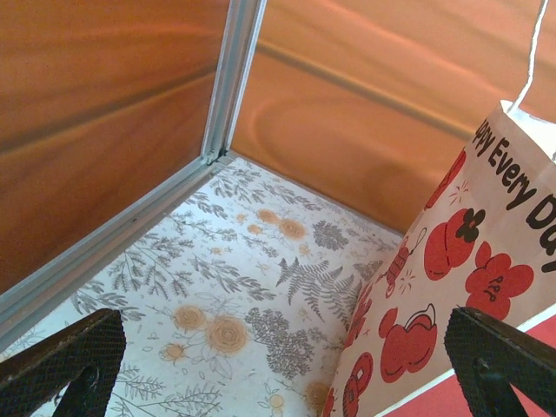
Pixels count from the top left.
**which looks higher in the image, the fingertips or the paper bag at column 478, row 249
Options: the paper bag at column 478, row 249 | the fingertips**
the paper bag at column 478, row 249

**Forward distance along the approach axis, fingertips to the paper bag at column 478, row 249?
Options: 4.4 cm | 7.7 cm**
7.7 cm

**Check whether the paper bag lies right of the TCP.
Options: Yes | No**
Yes

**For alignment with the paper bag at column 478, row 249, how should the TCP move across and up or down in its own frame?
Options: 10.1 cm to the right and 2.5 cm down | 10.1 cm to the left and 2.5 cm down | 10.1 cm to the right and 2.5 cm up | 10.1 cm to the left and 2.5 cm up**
10.1 cm to the right and 2.5 cm down

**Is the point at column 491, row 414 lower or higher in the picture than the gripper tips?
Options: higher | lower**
lower

